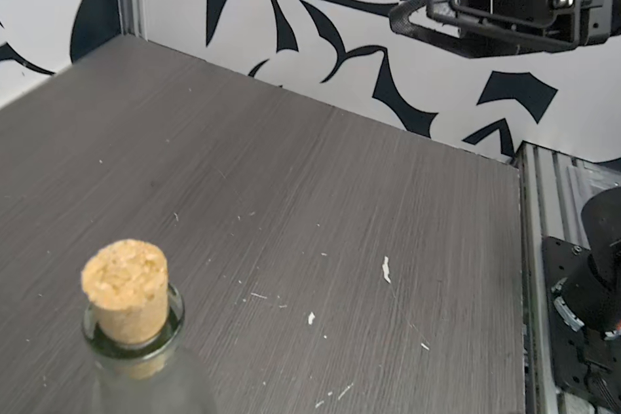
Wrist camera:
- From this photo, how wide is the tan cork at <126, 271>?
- 2.4 cm.
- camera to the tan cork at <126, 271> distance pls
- 13.7 cm.
